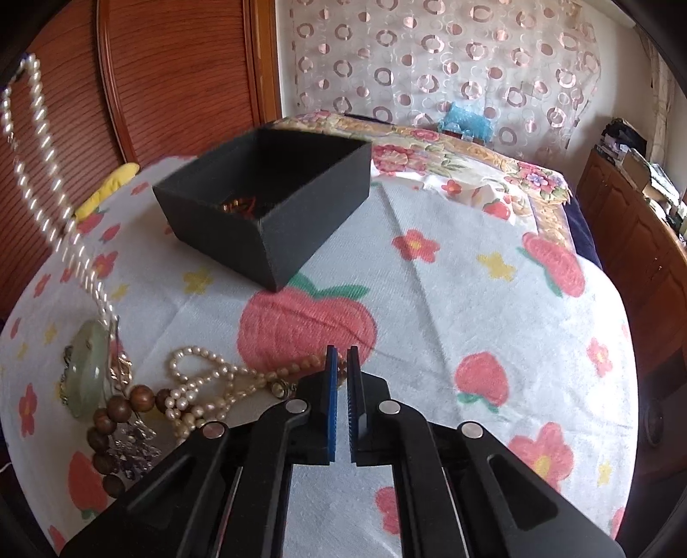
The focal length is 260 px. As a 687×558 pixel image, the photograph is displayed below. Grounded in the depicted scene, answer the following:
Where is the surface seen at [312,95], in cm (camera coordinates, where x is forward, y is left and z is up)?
(170.5, 23.8, 157.2)

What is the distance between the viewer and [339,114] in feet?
3.845

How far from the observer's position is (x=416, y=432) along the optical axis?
6.5 cm

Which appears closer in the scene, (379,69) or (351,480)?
(351,480)

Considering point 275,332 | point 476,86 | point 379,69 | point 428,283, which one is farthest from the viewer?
point 379,69

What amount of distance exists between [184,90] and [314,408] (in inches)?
44.52

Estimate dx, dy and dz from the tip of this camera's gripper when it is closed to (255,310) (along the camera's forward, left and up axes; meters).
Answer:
(0.024, 0.053, 0.024)

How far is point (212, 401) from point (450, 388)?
4.82 inches

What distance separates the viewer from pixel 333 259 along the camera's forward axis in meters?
0.180

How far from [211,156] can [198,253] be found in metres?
0.090

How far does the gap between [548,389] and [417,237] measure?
0.144 meters

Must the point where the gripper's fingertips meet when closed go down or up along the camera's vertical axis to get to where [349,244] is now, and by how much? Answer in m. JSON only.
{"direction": "up", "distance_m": 0.069}

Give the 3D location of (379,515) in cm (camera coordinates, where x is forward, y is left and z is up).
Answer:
(8.4, -1.7, -10.0)

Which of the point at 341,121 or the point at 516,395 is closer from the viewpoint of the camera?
the point at 516,395

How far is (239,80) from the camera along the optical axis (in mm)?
847

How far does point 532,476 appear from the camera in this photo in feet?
0.137

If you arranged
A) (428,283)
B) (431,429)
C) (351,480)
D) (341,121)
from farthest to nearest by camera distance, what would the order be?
(341,121), (428,283), (351,480), (431,429)

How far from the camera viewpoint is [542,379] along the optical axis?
0.391 feet

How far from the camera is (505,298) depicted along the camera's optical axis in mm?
157

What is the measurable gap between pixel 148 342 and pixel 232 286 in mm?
71

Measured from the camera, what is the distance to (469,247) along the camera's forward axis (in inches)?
7.42

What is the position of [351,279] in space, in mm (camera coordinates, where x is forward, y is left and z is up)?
(168, -6, 6)

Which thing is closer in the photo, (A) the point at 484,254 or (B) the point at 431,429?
(B) the point at 431,429

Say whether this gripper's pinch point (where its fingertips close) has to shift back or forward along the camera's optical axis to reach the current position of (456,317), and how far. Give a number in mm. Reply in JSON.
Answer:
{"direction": "forward", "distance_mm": 20}

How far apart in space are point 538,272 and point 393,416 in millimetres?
184

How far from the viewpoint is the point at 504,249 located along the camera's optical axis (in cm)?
18.8

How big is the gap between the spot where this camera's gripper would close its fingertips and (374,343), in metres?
0.021
